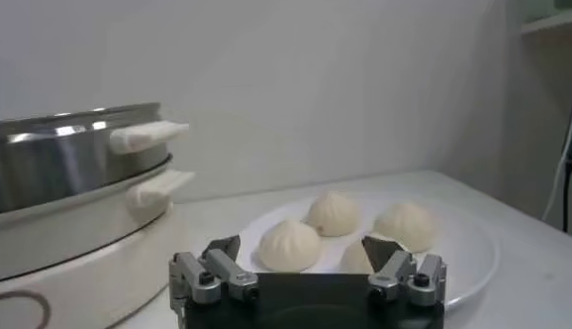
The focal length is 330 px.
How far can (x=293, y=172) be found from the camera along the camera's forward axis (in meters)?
0.700

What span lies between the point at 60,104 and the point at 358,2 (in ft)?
1.988

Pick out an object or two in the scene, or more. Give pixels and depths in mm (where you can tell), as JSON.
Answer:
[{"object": "baozi", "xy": [289, 245], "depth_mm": 392}, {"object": "steamer", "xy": [61, 156]}]

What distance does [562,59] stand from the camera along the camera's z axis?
0.726 meters

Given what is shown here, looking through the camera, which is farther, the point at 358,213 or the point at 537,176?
the point at 537,176

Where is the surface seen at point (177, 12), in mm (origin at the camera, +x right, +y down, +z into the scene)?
(-201, -281, 608)

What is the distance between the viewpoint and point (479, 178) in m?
0.770

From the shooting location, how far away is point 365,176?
725 millimetres

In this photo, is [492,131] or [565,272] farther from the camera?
[492,131]

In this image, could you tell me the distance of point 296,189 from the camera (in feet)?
2.291

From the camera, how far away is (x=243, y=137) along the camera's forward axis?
66.7 cm

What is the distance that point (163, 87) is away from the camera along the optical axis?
0.630 meters

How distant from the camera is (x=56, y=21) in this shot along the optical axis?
597 millimetres

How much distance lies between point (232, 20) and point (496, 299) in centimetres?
58.4

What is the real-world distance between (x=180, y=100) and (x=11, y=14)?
32.5cm

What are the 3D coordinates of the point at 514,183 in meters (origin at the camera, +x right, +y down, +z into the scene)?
(0.553, 0.047, 0.787)

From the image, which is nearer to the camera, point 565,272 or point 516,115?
point 565,272

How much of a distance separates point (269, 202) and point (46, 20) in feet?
1.729
